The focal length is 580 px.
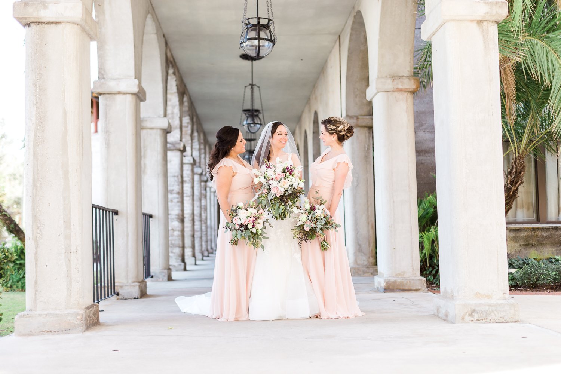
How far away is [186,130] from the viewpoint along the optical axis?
53.3 ft

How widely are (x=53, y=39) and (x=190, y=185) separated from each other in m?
12.2

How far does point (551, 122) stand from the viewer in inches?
346

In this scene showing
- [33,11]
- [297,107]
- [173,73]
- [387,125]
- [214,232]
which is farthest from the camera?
[214,232]

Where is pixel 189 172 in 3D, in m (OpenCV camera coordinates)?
(-2.68, -0.44, 17.17)

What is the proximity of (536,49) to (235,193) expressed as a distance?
13.9ft

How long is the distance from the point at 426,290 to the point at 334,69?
5.86 metres

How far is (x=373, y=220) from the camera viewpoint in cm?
1045

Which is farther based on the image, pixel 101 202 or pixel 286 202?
pixel 101 202

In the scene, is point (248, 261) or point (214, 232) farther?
point (214, 232)

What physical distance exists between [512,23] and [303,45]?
20.2 feet

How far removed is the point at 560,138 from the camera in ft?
32.4

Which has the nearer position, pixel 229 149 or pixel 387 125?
pixel 229 149

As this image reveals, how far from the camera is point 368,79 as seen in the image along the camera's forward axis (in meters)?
10.9

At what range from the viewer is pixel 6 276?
23.1ft

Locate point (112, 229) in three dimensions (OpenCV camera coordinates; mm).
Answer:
(-2162, 545, 7461)

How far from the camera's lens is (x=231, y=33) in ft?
36.6

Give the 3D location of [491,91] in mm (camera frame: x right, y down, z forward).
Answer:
(1777, -803, 4902)

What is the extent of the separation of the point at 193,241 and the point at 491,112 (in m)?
12.9

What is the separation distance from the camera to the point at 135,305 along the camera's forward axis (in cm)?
673

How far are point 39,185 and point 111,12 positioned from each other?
151 inches

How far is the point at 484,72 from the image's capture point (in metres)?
4.90

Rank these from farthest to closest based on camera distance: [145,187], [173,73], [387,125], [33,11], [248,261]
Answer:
[173,73] > [145,187] > [387,125] > [248,261] > [33,11]
